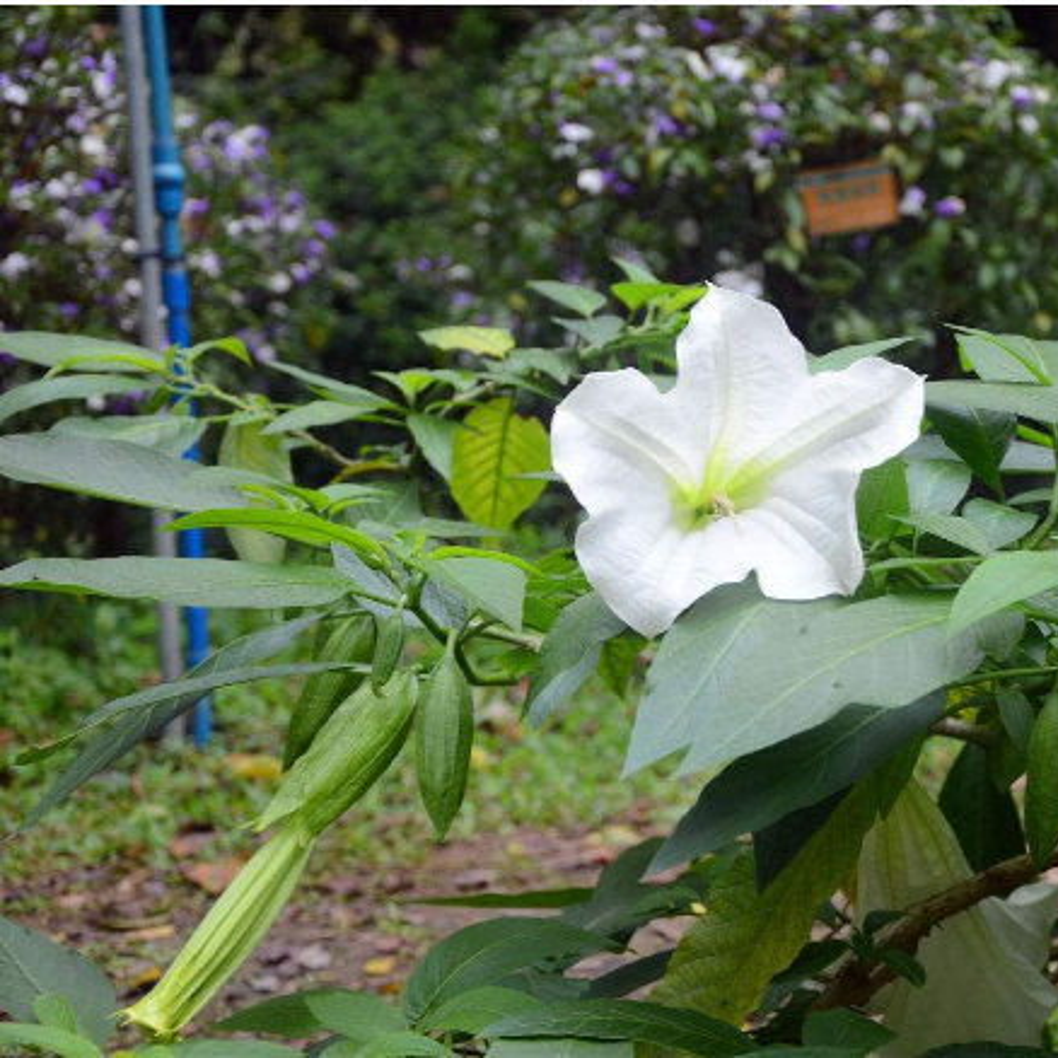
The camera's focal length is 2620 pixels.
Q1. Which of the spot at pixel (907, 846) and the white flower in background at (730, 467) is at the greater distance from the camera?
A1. The spot at pixel (907, 846)

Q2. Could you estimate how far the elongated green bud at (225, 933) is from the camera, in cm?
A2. 115 centimetres

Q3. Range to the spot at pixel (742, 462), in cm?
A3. 111 centimetres

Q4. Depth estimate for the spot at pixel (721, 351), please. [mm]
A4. 1100 millimetres

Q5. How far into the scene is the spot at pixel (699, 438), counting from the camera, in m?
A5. 1.10 metres

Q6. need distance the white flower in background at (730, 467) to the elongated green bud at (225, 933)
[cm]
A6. 30 centimetres

